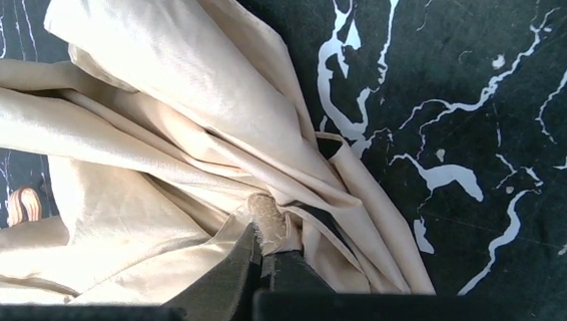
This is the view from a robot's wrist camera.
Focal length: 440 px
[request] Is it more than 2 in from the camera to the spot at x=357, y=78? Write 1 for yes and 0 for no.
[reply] 1
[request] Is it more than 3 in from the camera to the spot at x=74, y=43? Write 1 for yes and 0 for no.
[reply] 1
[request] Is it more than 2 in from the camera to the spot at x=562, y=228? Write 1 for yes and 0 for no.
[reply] 1
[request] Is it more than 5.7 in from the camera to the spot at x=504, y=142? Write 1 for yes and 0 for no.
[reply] 0
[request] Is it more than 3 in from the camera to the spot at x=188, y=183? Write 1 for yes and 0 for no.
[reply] 1
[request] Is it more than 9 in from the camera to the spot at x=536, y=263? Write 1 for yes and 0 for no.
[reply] 0
